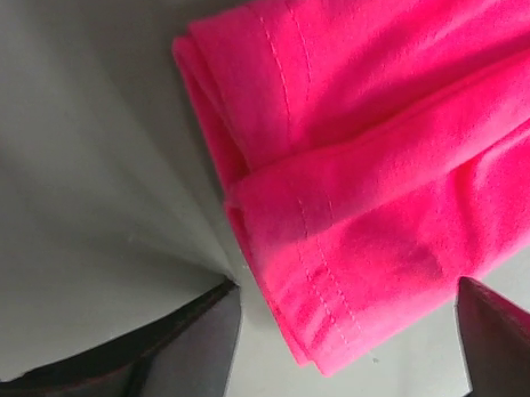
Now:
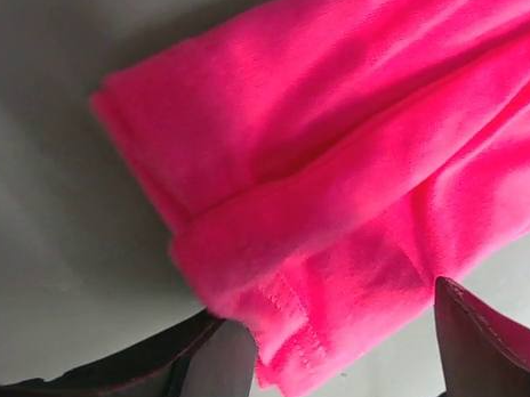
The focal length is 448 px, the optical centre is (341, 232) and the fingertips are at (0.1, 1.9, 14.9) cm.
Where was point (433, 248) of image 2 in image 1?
[474, 229]
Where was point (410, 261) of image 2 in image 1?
[450, 240]
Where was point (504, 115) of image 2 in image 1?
out of view
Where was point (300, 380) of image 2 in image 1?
[337, 354]
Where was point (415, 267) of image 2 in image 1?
[455, 246]
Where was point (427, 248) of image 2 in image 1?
[468, 228]
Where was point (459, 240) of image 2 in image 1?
[501, 223]
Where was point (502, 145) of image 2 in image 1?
out of view
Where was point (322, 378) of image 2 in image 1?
[362, 351]
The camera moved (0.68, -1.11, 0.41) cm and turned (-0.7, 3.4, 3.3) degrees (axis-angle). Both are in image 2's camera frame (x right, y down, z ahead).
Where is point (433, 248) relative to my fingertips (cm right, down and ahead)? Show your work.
In image 1: (474, 229)
Lens distortion: small
Corrected for the turn = (474, 229) rotated by (0.7, -3.4, -3.3) degrees = (445, 217)
Shift in y = 217 - 248 = -31 px
Pixels from centre = 217 - 232 = -15 px
Depth = (focal length · move down - pixels from centre · move ahead) / shift = (448 · (-1.11) - (-15) · 0.41) / (-31) = (-497.28 - (-6.15)) / (-31) = -491.13 / (-31) = 15.8 cm
Right of the camera = (x - centre x) · depth / focal length = (433 - 341) · 15.8 / 448 = 3.2 cm
Down from the camera = (y - centre y) · depth / focal length = (248 - 232) · 15.8 / 448 = 0.6 cm
From the fingertips = (right, down, depth) - fingertips = (3.2, 0.6, 15.8) - (0.1, 1.9, 14.9) = (3.1, -1.3, 0.9) cm
Between the fingers? no
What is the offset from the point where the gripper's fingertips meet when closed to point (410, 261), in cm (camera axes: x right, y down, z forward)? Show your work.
In image 1: (450, 240)
Lens distortion: small
Corrected for the turn = (450, 240) rotated by (0.7, -3.4, -3.3) degrees = (422, 229)
Shift in y = 229 - 261 = -32 px
Pixels from centre = 229 - 232 = -3 px
Depth = (focal length · move down - pixels from centre · move ahead) / shift = (448 · (-1.11) - (-3) · 0.41) / (-32) = (-497.28 - (-1.23)) / (-32) = -496.05 / (-32) = 15.5 cm
Right of the camera = (x - centre x) · depth / focal length = (410 - 341) · 15.5 / 448 = 2.4 cm
Down from the camera = (y - centre y) · depth / focal length = (261 - 232) · 15.5 / 448 = 1.0 cm
From the fingertips = (right, down, depth) - fingertips = (2.4, 1.0, 15.5) - (0.1, 1.9, 14.9) = (2.3, -0.9, 0.6) cm
Between the fingers? maybe
